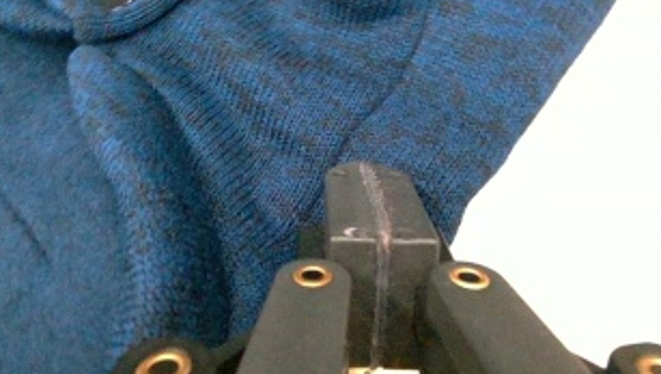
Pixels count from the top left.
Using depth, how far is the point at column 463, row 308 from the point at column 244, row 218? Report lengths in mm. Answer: 63 millimeters
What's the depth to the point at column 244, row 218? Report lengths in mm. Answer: 114 millimeters
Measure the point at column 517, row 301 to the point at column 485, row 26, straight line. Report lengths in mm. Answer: 90 millimeters
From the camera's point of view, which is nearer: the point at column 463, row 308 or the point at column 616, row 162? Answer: The point at column 463, row 308
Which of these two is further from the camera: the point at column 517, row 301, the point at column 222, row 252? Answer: The point at column 222, row 252
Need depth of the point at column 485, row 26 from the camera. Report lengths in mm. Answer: 131 millimeters
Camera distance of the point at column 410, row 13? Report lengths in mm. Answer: 139 millimeters
